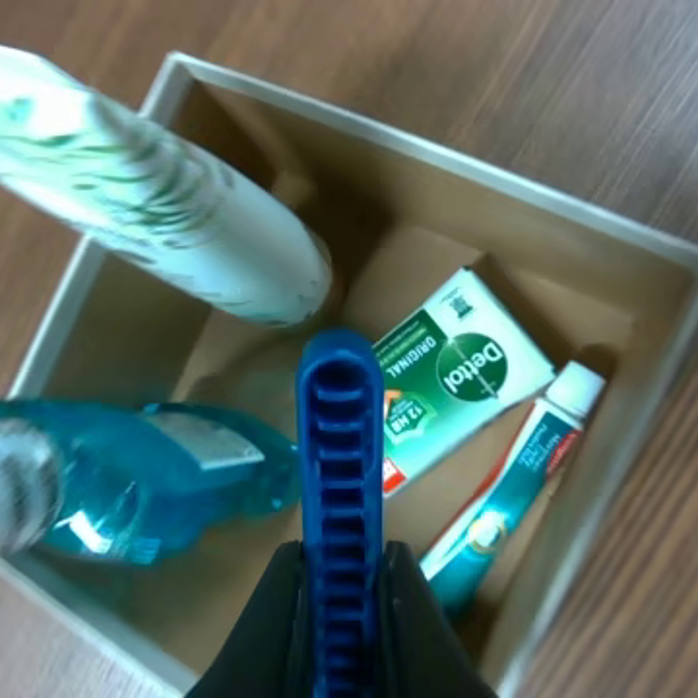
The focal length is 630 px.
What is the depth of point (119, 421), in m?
0.192
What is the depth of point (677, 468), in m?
0.253
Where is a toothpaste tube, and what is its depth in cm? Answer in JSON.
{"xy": [458, 559], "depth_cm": 25.6}
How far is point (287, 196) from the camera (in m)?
0.305
